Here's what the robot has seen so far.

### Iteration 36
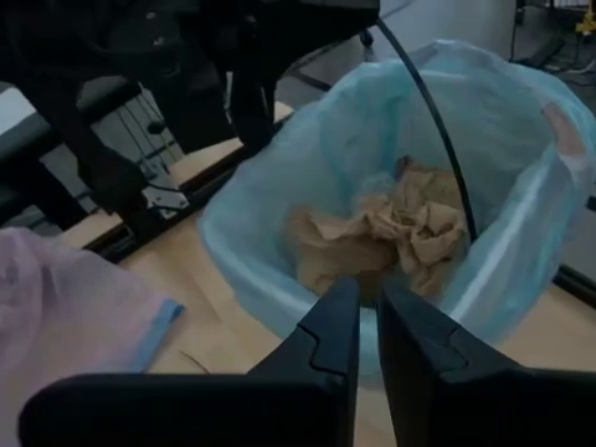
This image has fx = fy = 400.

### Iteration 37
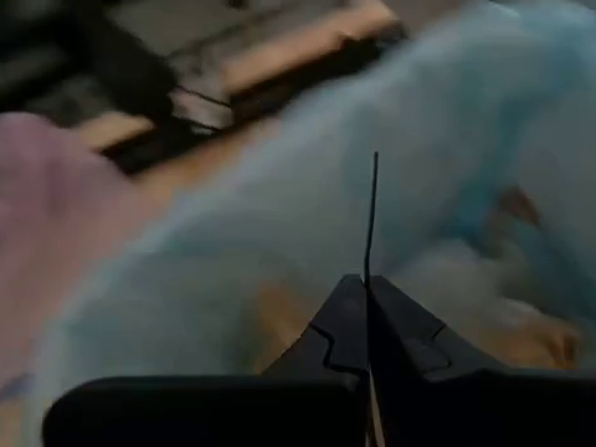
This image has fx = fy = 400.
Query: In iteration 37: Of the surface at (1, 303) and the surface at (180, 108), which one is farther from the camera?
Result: the surface at (180, 108)
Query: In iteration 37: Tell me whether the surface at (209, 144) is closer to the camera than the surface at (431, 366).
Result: no
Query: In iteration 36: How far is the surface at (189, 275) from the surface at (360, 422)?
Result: 357 mm
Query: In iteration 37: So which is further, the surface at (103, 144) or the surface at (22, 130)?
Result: the surface at (103, 144)
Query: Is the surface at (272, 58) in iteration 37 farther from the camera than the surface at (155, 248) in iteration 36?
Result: no
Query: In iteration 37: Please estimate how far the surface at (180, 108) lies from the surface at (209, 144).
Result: 76 mm
